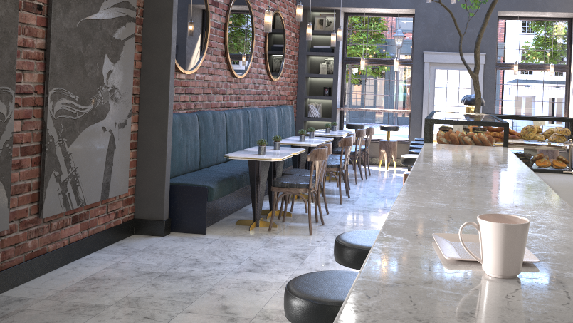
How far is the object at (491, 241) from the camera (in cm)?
119.3
